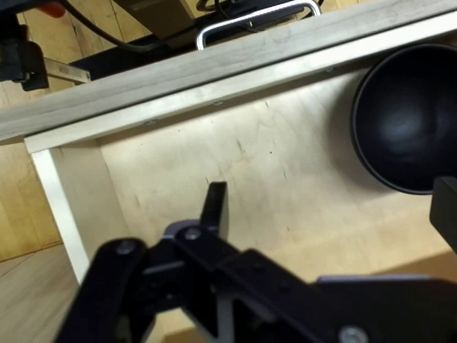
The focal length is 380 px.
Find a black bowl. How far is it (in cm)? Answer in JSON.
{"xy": [427, 116], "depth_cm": 34.6}
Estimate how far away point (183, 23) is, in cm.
75.8
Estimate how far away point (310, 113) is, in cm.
36.1
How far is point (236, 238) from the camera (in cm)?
37.2
